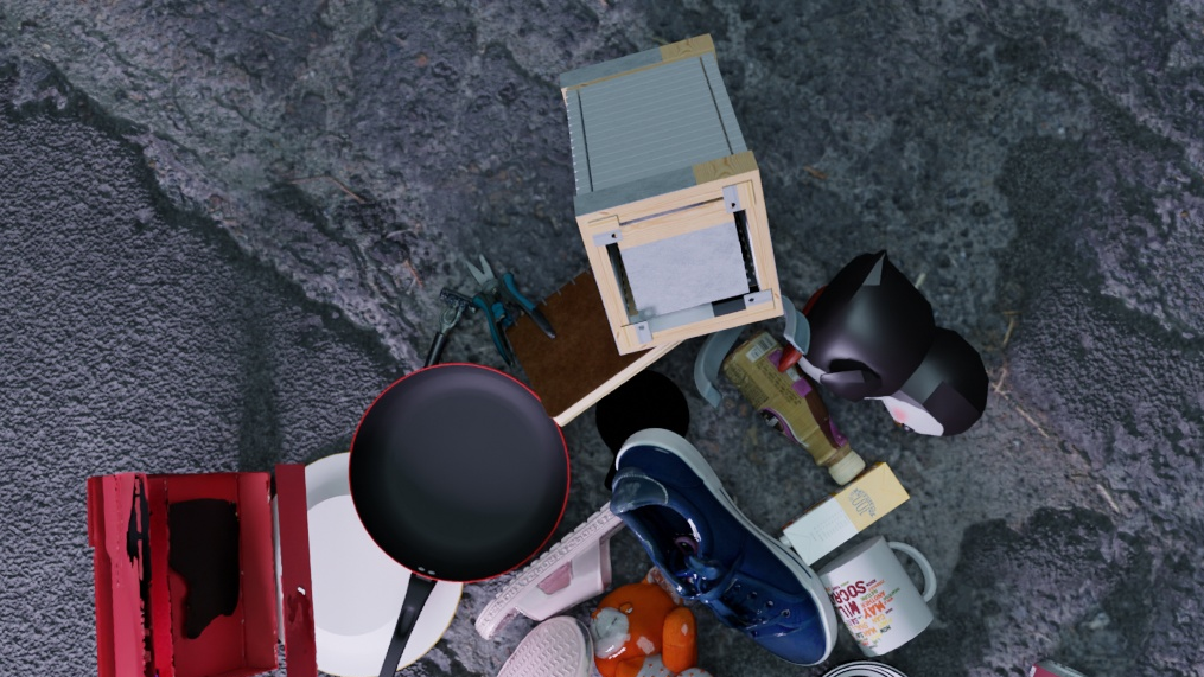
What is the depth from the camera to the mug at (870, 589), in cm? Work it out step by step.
Opposite edges: (855, 545), (912, 639)
Real span across the line of sight ≈ 10.6 cm
Span in the image = √((912 − 855)² + (639 − 545)²) = 110 px
Focal length ≈ 1090 px
Depth = focal length × real span / span in the image = 1090 × 10.6 / 110 = 105.0 cm
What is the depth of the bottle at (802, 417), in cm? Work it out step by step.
Opposite edges: (738, 345), (855, 477)
Real span across the line of sight ≈ 17.1 cm
Span in the image = √((855 − 738)² + (477 − 345)²) = 176 px
Depth = focal length × real span / span in the image = 1090 × 17.1 / 176 = 105.9 cm
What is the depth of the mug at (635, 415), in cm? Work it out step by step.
Opposite edges: (595, 423), (685, 397)
Real span across the line of sight ≈ 9.0 cm
Span in the image = √((685 − 595)² + (423 − 397)²) = 94 px
Depth = focal length × real span / span in the image = 1090 × 9.0 / 94 = 104.4 cm
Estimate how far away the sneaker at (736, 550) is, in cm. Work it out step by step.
Opposite edges: (618, 450), (822, 663)
Real span across the line of sight ≈ 26.5 cm
Span in the image = √((822 − 618)² + (663 − 450)²) = 295 px
Depth = focal length × real span / span in the image = 1090 × 26.5 / 295 = 97.9 cm
